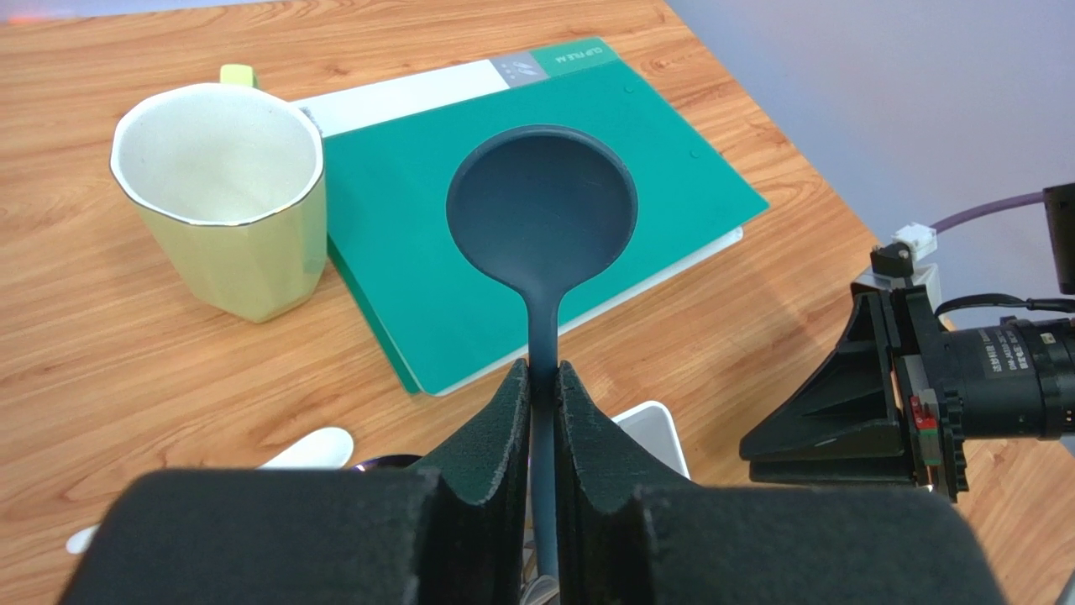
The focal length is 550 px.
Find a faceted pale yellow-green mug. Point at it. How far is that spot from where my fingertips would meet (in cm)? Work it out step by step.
Where the fingertips would meet: at (542, 377), depth ≈ 14.9 cm
Faceted pale yellow-green mug: at (218, 156), depth ≈ 27.9 cm
Ahead = object depth - fingertip depth = 27.9 - 14.9 = 13.0 cm
Right of the fingertips ≈ -16.8 cm
Down from the fingertips ≈ -9.7 cm
Straight-line distance = sqrt(ahead^2 + right^2 + down^2) = sqrt(13.0^2 + (-16.8)^2 + (-9.7)^2) = 23.4 cm
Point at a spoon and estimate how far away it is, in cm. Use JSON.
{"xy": [322, 450], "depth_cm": 28.7}
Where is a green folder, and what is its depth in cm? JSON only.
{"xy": [405, 124], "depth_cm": 40.1}
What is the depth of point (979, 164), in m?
0.476
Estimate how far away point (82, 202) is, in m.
0.323
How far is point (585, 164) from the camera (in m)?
0.125
